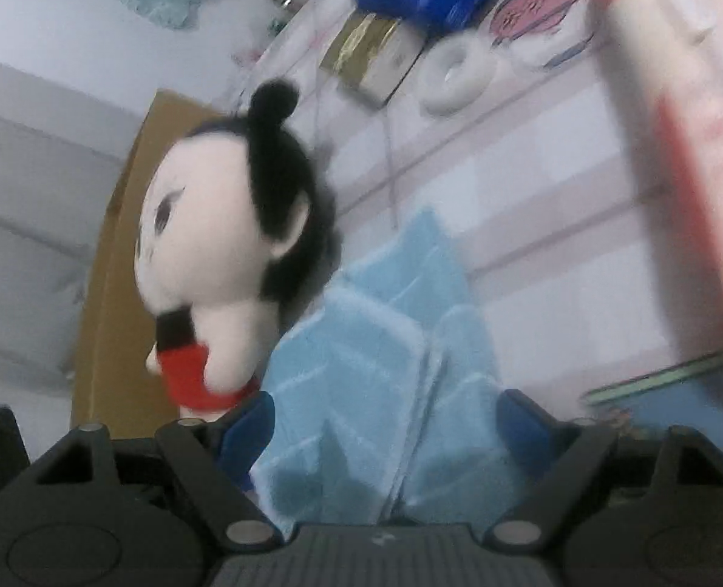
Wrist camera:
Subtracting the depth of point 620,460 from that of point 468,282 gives ten centimetres.
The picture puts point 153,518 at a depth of six centimetres.
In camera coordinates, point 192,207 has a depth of twenty-four centimetres.
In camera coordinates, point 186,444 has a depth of nine centimetres.
